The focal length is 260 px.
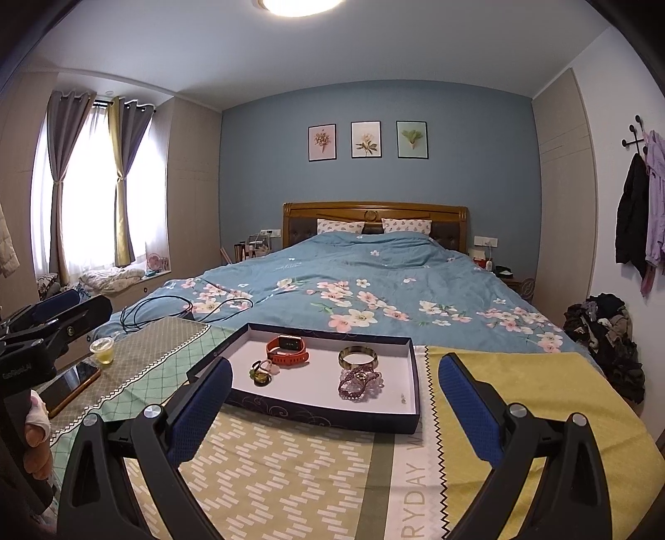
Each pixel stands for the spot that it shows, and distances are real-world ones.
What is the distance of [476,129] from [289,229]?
7.167 ft

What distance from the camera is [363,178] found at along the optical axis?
2.313m

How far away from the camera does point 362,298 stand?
3.023 ft

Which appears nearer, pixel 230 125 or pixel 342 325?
pixel 342 325

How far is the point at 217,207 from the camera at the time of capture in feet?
9.193

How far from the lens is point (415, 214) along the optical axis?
2.173 metres

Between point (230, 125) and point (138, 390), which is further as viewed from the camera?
point (230, 125)

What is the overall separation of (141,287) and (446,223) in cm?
285.3

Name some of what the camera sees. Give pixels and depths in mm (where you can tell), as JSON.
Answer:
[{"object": "shallow dark-blue box tray", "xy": [308, 409], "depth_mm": 256}, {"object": "phone", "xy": [67, 389]}, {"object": "small yellow-lidded jar", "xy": [102, 350]}, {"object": "orange smartwatch", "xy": [288, 350]}, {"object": "gold bangle", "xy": [358, 357]}, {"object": "purple bead bracelet", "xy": [358, 384]}]

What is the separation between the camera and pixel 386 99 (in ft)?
6.611

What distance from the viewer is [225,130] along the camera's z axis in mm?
2547

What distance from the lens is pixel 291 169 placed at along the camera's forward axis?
2477mm

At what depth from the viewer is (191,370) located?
0.299 m

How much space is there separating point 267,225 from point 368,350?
256.0 cm

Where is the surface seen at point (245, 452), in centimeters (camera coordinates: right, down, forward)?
(-9.2, 17.2, 21.4)

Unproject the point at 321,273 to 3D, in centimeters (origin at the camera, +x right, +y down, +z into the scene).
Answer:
(-5.1, -5.9, 109.0)

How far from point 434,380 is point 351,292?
0.628m

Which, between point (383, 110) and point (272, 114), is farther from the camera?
point (272, 114)
